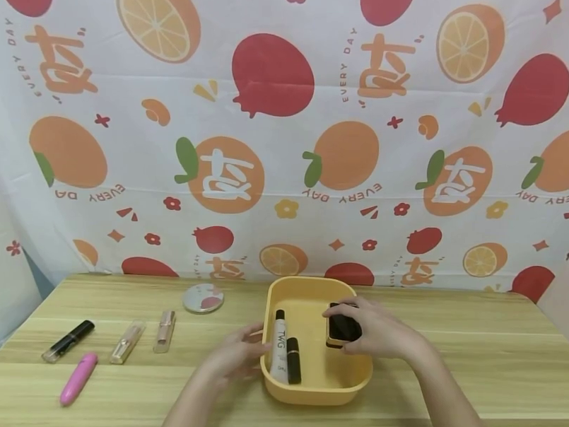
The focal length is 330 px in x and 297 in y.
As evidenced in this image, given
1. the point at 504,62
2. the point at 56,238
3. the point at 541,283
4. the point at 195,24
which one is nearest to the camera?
the point at 195,24

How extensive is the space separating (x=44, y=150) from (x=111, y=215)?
0.15 m

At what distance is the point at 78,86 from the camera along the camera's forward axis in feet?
1.54

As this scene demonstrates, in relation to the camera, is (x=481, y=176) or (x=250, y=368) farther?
(x=481, y=176)

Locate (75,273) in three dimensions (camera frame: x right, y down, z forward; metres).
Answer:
(-0.416, 0.133, 0.688)

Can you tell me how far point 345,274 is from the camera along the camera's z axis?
2.340 ft

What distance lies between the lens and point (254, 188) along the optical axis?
0.57 metres

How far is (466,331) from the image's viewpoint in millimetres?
625

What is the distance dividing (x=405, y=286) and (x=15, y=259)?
74.8 cm

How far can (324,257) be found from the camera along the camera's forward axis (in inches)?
26.58

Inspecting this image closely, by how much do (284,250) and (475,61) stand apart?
466 millimetres

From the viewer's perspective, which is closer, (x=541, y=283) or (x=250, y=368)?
(x=250, y=368)

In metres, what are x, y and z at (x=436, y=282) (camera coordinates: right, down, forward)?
(0.346, 0.175, 0.741)

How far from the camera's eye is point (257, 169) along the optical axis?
1.804ft

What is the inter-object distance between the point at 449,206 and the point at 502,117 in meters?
0.19

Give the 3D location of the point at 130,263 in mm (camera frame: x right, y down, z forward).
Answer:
(-309, 112, 687)

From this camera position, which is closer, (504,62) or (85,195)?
(504,62)

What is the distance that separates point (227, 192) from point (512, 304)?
2.203 feet

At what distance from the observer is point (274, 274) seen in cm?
69.5

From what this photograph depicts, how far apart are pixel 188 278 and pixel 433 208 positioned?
51.9 cm

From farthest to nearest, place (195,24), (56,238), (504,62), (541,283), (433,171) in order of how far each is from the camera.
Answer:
(541,283), (56,238), (433,171), (504,62), (195,24)

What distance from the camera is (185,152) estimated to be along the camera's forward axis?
1.731 ft

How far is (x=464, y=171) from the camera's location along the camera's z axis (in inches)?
22.98
